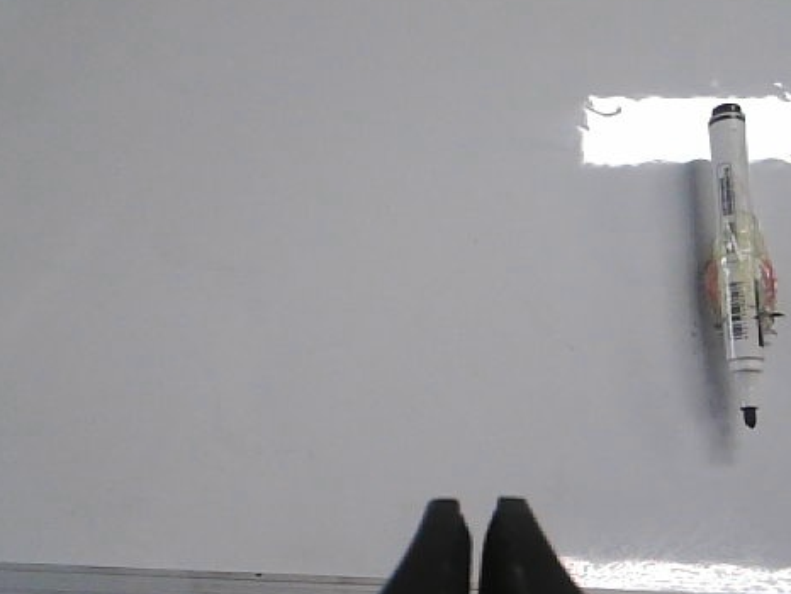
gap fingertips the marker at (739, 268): 9.8 inches.
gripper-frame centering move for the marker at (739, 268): 4.2 inches to the right and 1.0 inches down.
